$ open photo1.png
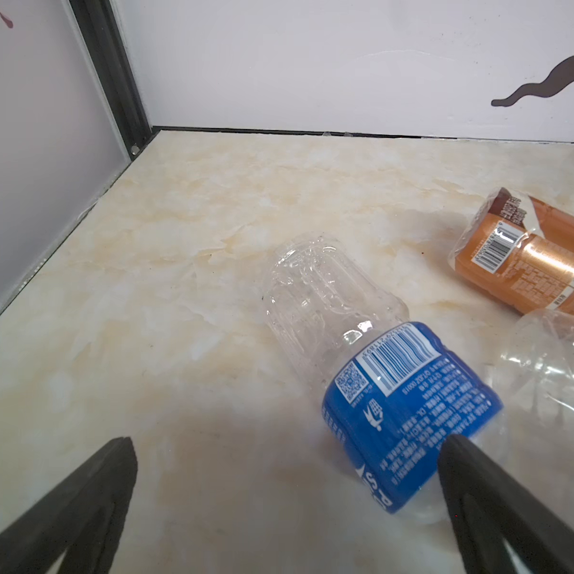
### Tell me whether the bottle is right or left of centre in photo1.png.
right

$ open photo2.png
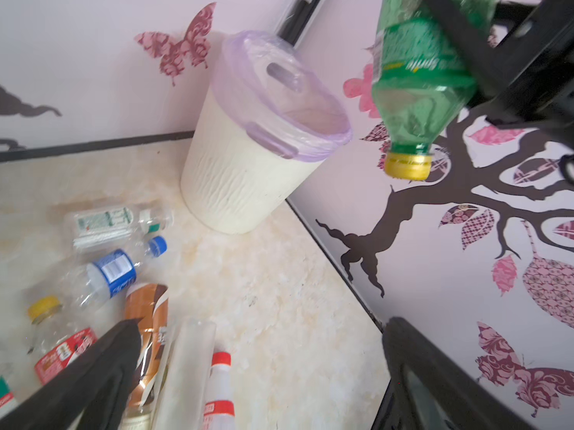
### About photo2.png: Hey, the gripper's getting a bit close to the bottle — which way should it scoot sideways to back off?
right

